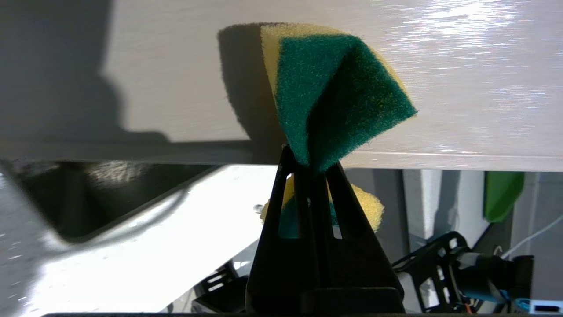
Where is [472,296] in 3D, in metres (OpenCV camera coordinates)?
(0.358, 0.250, 0.536)

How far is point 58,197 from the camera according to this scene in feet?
0.720

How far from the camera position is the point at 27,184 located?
20.6 cm

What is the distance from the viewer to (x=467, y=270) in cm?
53.7

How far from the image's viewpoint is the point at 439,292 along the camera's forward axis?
1.814 ft

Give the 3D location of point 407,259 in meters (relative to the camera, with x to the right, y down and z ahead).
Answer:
(0.249, 0.189, 0.567)

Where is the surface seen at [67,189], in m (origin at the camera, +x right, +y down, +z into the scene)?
(-0.167, 0.020, 0.223)

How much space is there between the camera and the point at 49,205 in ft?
0.707

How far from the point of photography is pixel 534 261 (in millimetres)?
475

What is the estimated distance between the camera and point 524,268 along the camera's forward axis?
477 mm

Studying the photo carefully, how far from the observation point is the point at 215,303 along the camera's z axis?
754 millimetres

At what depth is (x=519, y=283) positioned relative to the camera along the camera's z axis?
0.471m
